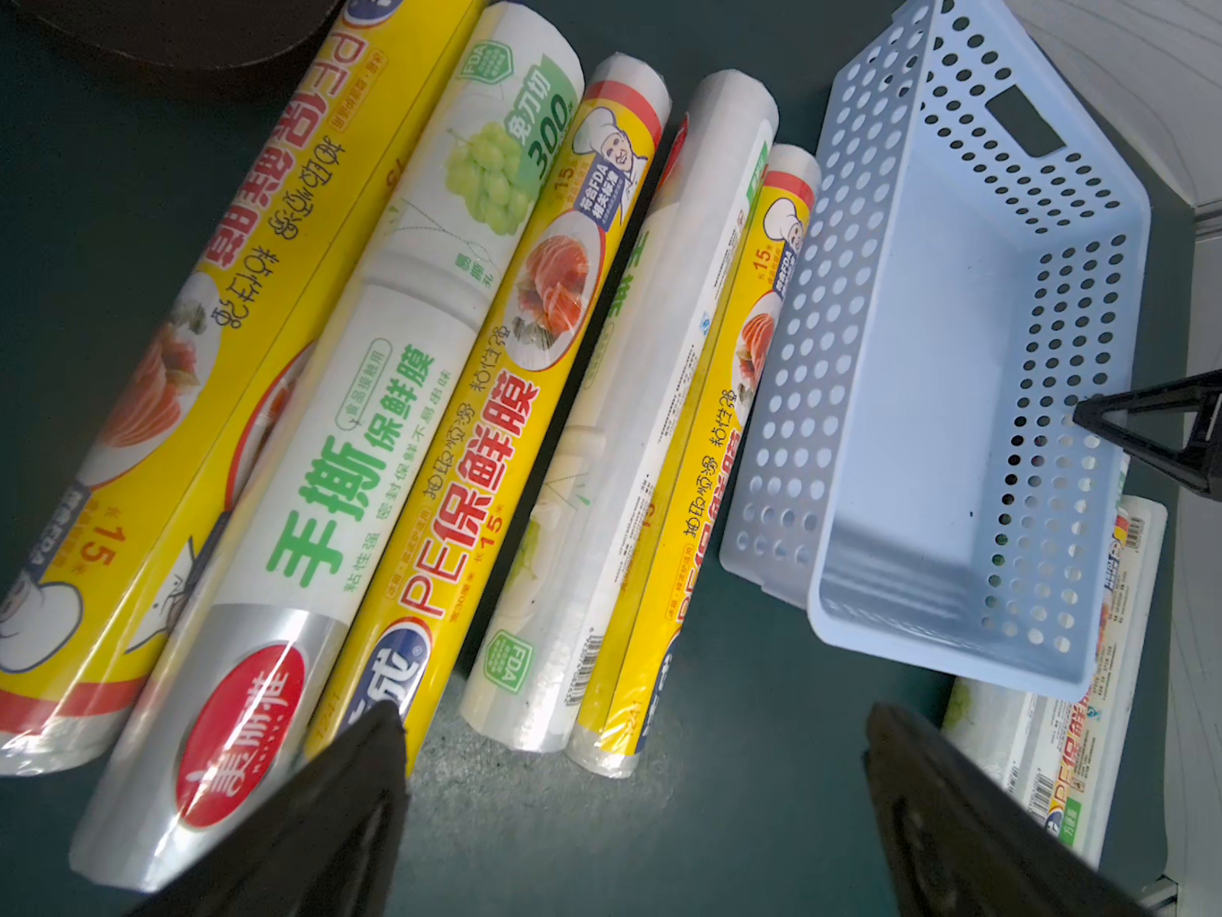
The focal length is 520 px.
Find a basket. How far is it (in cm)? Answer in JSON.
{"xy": [929, 491], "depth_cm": 37.9}
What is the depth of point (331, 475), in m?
0.168
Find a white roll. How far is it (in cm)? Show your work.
Location: (547, 628)
Edge pixels: (506, 744), (742, 74)
Apparent span = √((742 - 506)² + (744 - 74)²) = 710 px
True span ≈ 29.9 cm
Distance = focal length · true span / apparent span = 520 · 29.9 / 710 = 21.9 cm
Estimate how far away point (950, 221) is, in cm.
39.7
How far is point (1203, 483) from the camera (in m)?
0.293
